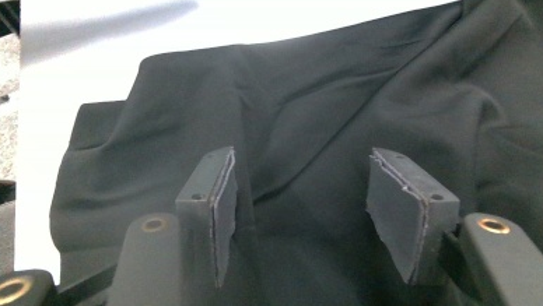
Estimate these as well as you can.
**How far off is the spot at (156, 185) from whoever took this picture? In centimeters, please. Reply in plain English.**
The camera sees the spot at (156, 185) at a depth of 15.5 cm.

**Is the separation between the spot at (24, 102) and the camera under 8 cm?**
No.

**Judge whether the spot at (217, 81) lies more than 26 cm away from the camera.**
No.

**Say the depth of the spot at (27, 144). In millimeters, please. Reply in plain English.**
The spot at (27, 144) is at a depth of 168 mm.

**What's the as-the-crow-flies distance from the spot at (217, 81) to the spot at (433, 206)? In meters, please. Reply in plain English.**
From the spot at (217, 81) to the spot at (433, 206) it is 0.142 m.

